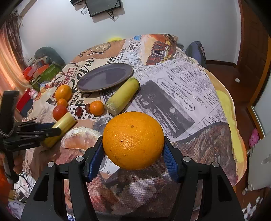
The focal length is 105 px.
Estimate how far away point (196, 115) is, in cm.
17.4
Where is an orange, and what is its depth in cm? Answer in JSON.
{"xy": [133, 140], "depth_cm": 8.1}
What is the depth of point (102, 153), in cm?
9.6
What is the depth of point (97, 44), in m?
1.140
